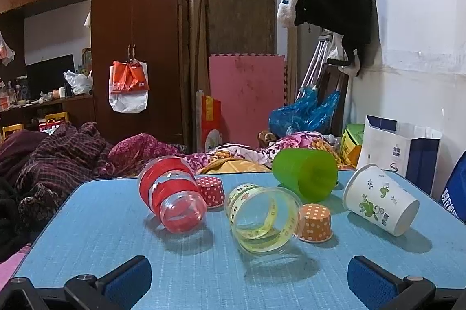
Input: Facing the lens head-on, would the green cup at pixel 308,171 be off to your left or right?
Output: left
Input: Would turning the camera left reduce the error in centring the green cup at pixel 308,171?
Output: no
